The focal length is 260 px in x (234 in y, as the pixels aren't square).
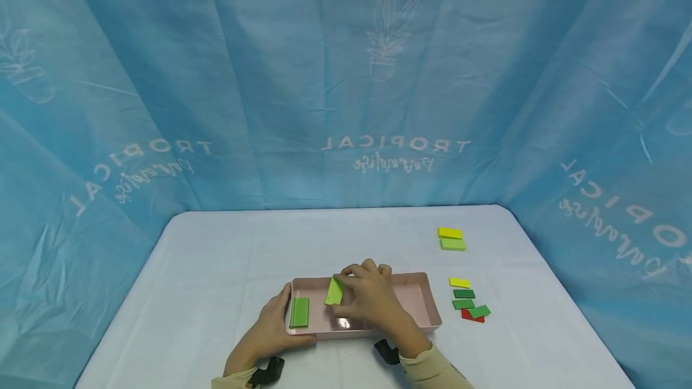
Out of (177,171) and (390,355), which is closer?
(390,355)

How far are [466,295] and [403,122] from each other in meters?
0.468

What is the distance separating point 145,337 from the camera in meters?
0.501

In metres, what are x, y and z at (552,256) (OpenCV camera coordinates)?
(0.531, 0.179, 0.653)

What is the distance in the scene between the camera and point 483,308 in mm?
552

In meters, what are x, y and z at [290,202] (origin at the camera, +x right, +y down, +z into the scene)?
(-0.159, 0.029, 0.749)

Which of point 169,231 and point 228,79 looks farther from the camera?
point 169,231

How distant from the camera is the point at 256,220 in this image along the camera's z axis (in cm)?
73.1

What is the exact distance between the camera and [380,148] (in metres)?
0.667

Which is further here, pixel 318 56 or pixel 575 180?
pixel 575 180

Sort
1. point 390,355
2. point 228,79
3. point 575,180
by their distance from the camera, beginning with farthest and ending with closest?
point 575,180
point 228,79
point 390,355

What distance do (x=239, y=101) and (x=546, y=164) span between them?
2.455ft

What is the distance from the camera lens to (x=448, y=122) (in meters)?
0.592

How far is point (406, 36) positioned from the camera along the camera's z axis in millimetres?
486

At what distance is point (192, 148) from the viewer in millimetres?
589

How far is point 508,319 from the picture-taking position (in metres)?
0.539

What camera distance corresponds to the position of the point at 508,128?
61.3 cm

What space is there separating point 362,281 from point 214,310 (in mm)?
342

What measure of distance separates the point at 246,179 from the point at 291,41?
1.249 ft

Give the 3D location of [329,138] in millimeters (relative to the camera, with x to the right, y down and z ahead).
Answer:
(-35, -147, 615)

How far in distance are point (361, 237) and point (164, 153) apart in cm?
53.0

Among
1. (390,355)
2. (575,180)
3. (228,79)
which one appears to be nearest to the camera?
(390,355)

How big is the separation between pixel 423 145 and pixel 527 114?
0.239 metres
